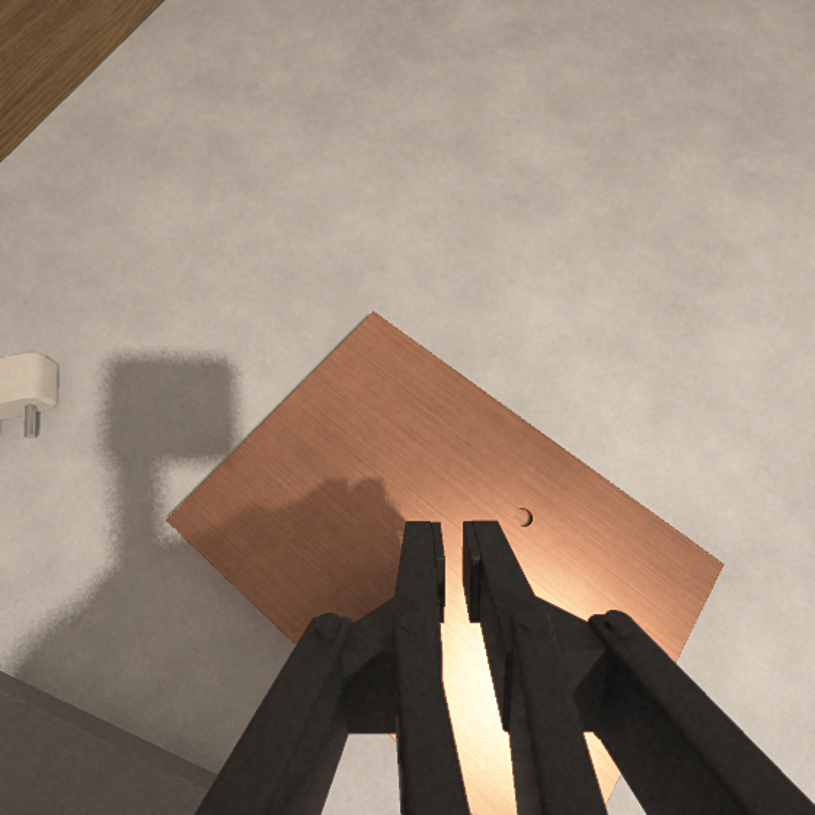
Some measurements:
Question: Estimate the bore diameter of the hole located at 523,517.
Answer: approx. 0.9 centimeters

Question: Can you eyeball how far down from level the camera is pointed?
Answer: approx. 69°

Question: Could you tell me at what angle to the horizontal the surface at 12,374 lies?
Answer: approx. 0°

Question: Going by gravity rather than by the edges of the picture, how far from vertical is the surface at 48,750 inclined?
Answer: approx. 90°

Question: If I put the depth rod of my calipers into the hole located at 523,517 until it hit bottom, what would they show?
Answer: approx. 0.4 centimeters

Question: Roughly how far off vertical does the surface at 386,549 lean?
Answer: approx. 90°

